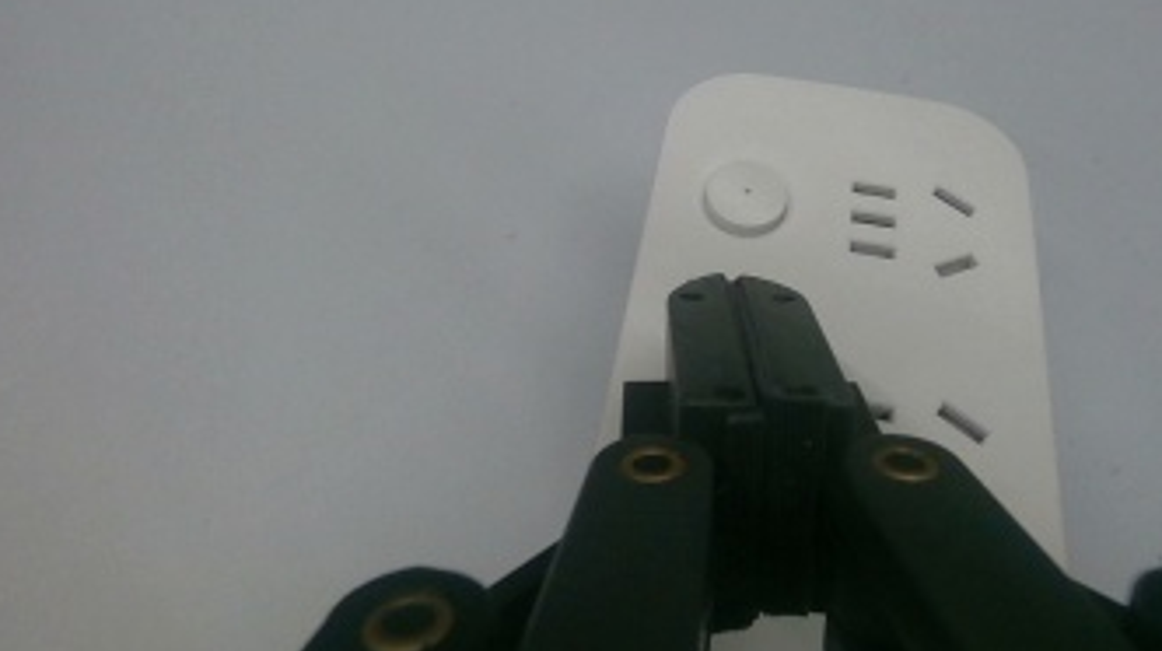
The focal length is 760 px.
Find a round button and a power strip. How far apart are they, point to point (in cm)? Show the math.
Round button: at (747, 197), depth ≈ 12.9 cm
Power strip: at (834, 190), depth ≈ 13.2 cm
Offset in the image plane ≈ 1.6 cm
Depth offset = 13.2 - 12.9 = 0.3 cm
Straight-line distance = sqrt(offset in the image plane^2 + depth offset^2) = sqrt(1.6^2 + 0.3^2) = 1.6 cm
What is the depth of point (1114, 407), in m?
0.15
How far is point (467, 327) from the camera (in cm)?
15.2
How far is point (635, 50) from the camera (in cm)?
19.2
